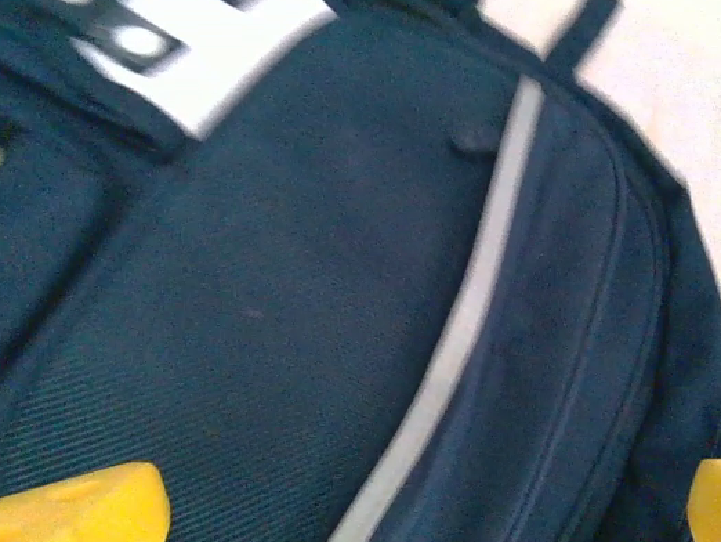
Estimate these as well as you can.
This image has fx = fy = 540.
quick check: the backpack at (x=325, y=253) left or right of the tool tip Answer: left
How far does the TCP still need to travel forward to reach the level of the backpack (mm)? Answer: 105 millimetres
